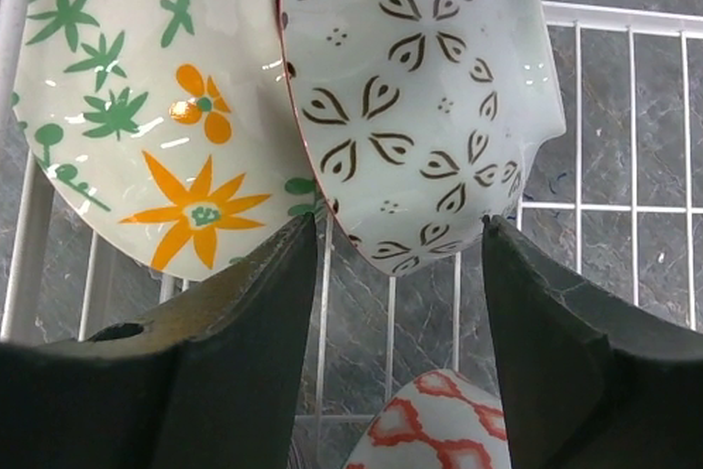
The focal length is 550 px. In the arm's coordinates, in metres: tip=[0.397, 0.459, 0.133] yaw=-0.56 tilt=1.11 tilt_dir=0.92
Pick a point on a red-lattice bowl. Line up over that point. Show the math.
Red-lattice bowl: at (439, 452)
Spot straight below the gripper: (398, 232)
Offset right in the image ≈ 0.012 m
Offset up in the image ≈ -0.057 m
Image right, in the arm's axes = (cos(yaw), sin(yaw)) = (cos(-0.56), sin(-0.56)) = (0.847, -0.531)
Image up, in the arm's axes = (-sin(yaw), cos(yaw)) = (0.531, 0.847)
Move = offset right × image right + offset up × image up = 0.012 × (0.847, -0.531) + (-0.057) × (0.531, 0.847) = (-0.020, -0.055) m
Goal = tip + move = (0.397, 0.459) + (-0.020, -0.055) = (0.377, 0.404) m
Distance to move = √((-0.020)² + (-0.055)²) = 0.059 m
Already lined up (within 0.02 m)? 0.059 ≥ 0.02, so no
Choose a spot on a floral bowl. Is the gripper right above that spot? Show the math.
Floral bowl: at (151, 126)
Spot straight below the gripper: (398, 232)
Offset right in the image ≈ -0.061 m
Offset up in the image ≈ 0.022 m
Image right, in the arm's axes = (cos(yaw), sin(yaw)) = (cos(-0.56), sin(-0.56)) = (0.847, -0.531)
Image up, in the arm's axes = (-sin(yaw), cos(yaw)) = (0.531, 0.847)
Move = offset right × image right + offset up × image up = -0.061 × (0.847, -0.531) + 0.022 × (0.531, 0.847) = (-0.040, 0.051) m
Goal = tip + move = (0.397, 0.459) + (-0.040, 0.051) = (0.357, 0.510) m
Distance to move = √((-0.040)² + 0.051²) = 0.065 m
Lined up (within 0.02 m)? 0.065 ≥ 0.02, so no
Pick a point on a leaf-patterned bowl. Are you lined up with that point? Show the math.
Leaf-patterned bowl: at (405, 84)
Spot straight below the gripper: (398, 232)
Offset right in the image ≈ -0.004 m
Offset up in the image ≈ 0.032 m
Image right, in the arm's axes = (cos(yaw), sin(yaw)) = (cos(-0.56), sin(-0.56)) = (0.847, -0.531)
Image up, in the arm's axes = (-sin(yaw), cos(yaw)) = (0.531, 0.847)
Move = offset right × image right + offset up × image up = -0.004 × (0.847, -0.531) + 0.032 × (0.531, 0.847) = (0.014, 0.029) m
Goal = tip + move = (0.397, 0.459) + (0.014, 0.029) = (0.411, 0.488) m
Distance to move = √(0.014² + 0.029²) = 0.032 m
Lined up (within 0.02 m)? 0.032 ≥ 0.02, so no
